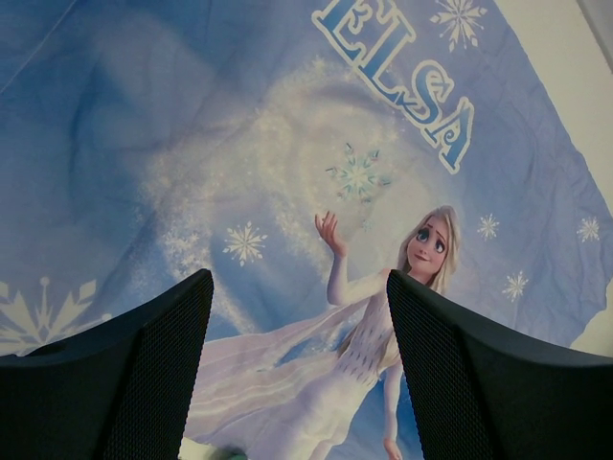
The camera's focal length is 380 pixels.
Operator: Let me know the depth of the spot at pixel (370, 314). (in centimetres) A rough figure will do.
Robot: 43 cm
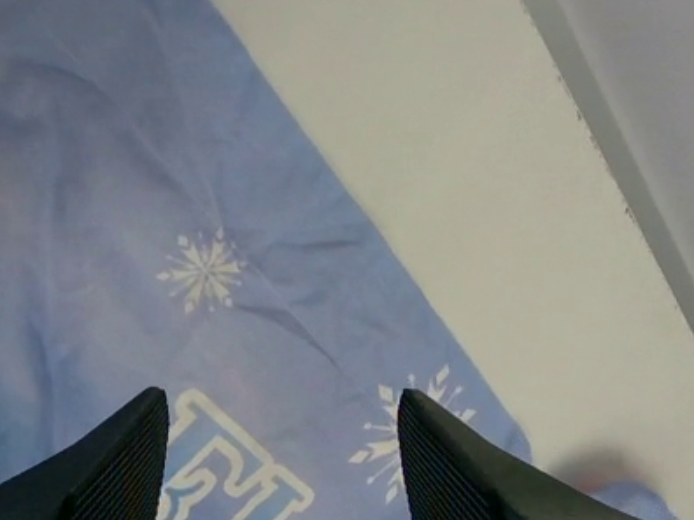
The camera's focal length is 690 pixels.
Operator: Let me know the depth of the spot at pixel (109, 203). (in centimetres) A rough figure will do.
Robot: 23 cm
